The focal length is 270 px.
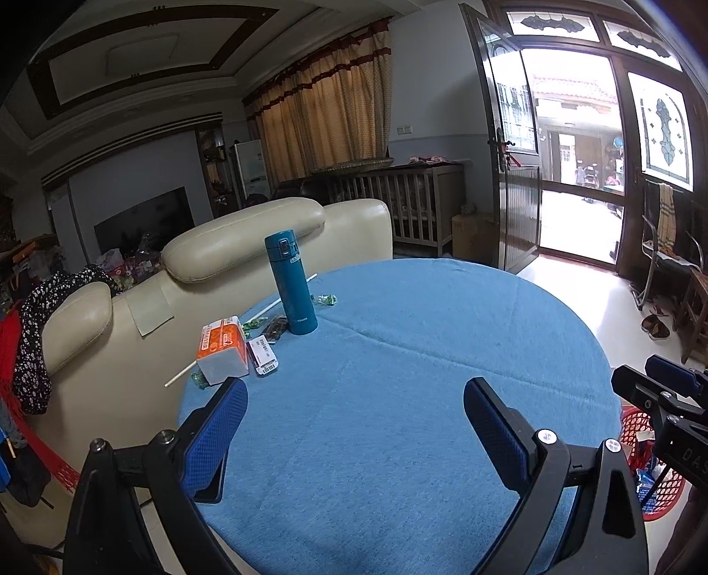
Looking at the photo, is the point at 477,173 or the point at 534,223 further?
the point at 477,173

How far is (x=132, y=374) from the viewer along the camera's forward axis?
50.9cm

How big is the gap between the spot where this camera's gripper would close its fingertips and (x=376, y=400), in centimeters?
29.0

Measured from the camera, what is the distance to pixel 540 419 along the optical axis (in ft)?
0.96

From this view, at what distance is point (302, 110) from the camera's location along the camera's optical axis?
3042 millimetres

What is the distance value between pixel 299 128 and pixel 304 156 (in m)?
0.44

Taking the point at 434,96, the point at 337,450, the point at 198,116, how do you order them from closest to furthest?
1. the point at 337,450
2. the point at 434,96
3. the point at 198,116

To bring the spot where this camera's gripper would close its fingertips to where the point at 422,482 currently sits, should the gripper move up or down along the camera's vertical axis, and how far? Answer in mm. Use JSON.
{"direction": "down", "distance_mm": 178}

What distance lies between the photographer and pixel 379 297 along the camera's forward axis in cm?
67.7

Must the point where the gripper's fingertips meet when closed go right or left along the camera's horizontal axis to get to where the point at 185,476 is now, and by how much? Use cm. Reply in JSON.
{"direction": "left", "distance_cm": 4.9}

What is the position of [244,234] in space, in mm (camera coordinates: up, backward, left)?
(188, -681, 296)

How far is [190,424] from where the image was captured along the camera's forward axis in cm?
7.6

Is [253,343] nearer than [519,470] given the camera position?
No

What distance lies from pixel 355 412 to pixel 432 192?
2.00 m

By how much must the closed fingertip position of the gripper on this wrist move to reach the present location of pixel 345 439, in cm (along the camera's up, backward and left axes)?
(-15.2, -21.1, 1.0)

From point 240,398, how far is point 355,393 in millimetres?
329

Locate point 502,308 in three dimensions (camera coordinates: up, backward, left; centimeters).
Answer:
(-1.1, -54.7, -33.5)

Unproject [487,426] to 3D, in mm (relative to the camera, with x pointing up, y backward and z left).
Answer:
(-46, -86, -51)

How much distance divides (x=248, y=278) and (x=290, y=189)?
3.54 meters

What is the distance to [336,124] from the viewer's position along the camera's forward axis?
9.345 ft

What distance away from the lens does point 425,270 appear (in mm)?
777

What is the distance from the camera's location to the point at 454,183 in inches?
83.47

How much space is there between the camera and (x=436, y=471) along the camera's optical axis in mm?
275

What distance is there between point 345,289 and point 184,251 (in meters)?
0.45

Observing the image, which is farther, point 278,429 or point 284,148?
point 284,148

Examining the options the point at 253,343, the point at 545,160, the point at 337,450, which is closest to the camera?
the point at 337,450

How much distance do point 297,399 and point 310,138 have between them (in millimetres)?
3761
